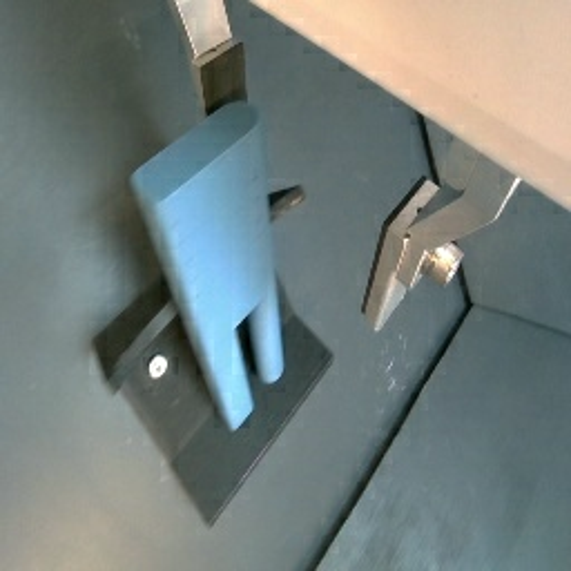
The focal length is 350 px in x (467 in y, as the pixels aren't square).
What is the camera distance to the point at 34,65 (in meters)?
0.18

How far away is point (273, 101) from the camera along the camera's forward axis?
0.26 meters

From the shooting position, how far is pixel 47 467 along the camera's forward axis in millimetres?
195

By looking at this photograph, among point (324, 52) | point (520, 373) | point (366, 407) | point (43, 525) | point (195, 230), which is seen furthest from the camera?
point (520, 373)

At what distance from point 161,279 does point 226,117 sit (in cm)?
11.3

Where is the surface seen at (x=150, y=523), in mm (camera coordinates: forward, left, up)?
(226, 84, -117)

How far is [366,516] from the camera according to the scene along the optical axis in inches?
12.16

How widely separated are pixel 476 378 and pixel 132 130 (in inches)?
14.47

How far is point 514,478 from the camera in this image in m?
0.33

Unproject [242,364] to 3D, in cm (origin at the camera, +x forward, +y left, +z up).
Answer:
(20.4, 2.1, -3.5)

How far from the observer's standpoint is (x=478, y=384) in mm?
365

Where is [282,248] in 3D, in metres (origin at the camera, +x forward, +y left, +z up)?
(0.272, -0.003, 0.022)

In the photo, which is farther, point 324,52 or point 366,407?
point 366,407

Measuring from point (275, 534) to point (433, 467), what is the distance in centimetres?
15.9

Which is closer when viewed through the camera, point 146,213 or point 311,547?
point 146,213

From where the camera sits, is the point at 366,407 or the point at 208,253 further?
the point at 366,407

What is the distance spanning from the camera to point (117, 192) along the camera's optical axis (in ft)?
0.68

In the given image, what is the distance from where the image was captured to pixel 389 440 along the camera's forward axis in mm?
350

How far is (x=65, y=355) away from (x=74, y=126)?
0.10 meters

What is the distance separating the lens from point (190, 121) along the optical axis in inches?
9.02

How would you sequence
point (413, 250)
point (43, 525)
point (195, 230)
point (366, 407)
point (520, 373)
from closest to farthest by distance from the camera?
point (413, 250) → point (195, 230) → point (43, 525) → point (366, 407) → point (520, 373)

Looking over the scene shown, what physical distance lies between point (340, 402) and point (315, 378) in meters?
0.07

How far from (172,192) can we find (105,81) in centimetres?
12.6
